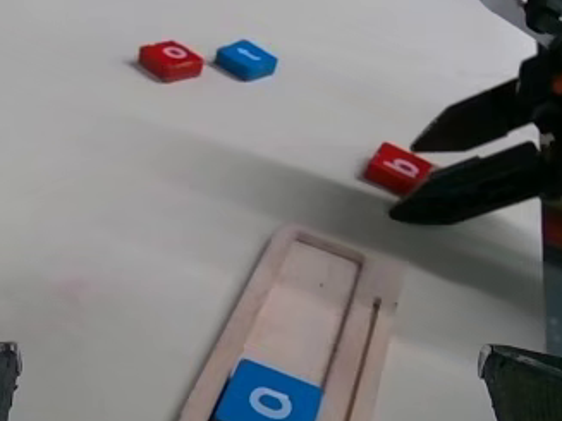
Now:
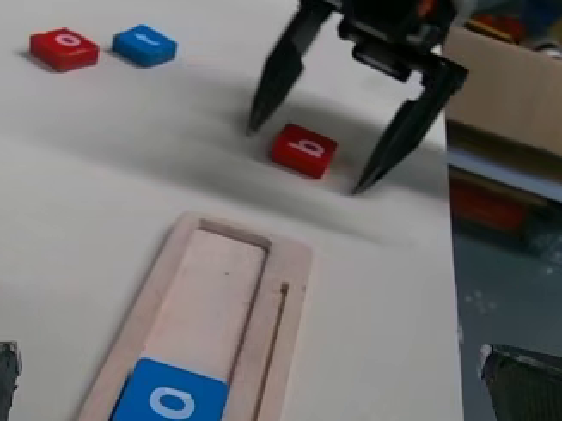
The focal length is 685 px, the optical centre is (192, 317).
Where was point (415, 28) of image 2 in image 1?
moved
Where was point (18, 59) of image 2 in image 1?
[126, 68]
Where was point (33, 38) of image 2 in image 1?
[142, 49]
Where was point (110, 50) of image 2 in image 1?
[213, 63]
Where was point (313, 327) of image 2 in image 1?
[403, 342]
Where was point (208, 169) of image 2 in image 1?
[305, 183]
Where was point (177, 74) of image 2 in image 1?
[276, 89]
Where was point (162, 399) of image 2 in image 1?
[261, 398]
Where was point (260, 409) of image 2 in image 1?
[351, 416]
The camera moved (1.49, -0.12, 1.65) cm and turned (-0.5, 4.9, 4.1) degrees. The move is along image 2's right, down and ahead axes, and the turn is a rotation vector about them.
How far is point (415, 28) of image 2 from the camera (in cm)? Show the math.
In image 1: it moved, so can't triangulate
Depth ≈ 35.0 cm
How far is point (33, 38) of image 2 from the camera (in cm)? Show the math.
In image 1: (142, 49)
Lens distortion: small
Corrected for the turn = (142, 49) rotated by (0.5, -4.9, -4.1) degrees = (63, 45)
Parallax in x = 63 - 33 = 30 px
Pixels from centre = 63 - 192 = -129 px
Depth = (focal length · move right - pixels from centre · move ahead) / parallax = (685 · 1.49 - (-129) · 1.65) / 30 = (1020.65 - (-212.85)) / 30 = 1233.5 / 30 = 41.1 cm
